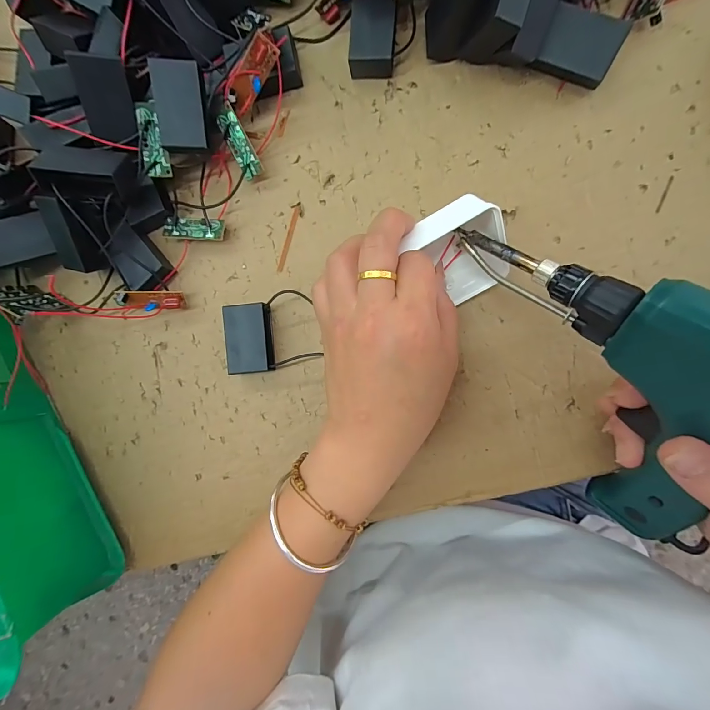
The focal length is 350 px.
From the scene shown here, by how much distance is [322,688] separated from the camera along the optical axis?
0.699 feet

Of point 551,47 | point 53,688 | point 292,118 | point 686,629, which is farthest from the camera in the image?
point 53,688

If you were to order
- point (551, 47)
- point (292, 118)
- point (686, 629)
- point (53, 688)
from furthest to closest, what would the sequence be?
point (53, 688)
point (292, 118)
point (551, 47)
point (686, 629)

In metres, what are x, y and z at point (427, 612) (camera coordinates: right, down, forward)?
(0.041, 0.143, 0.195)

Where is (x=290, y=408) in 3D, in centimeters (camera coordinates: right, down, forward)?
(-4.6, 3.8, 25.2)

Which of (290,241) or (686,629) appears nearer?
(686,629)

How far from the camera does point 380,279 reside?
169 millimetres

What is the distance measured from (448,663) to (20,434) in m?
0.293

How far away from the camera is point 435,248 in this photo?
21.4 cm

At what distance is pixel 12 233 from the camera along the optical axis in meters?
0.244

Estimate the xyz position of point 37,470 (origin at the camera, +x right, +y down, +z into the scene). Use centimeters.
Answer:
(-21.1, 7.7, 23.2)

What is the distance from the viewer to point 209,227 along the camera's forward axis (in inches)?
9.68

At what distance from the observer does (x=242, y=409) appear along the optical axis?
0.257m

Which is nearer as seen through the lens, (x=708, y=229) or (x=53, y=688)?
(x=708, y=229)

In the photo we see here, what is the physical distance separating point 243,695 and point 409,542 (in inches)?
6.17

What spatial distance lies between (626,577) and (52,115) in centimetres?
45.4

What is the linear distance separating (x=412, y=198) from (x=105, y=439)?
0.953 feet

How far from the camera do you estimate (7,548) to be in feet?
0.630

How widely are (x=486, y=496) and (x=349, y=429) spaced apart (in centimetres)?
11.6

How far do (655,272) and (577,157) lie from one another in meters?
0.089

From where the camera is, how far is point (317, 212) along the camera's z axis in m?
0.248

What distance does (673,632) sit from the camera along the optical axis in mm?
166
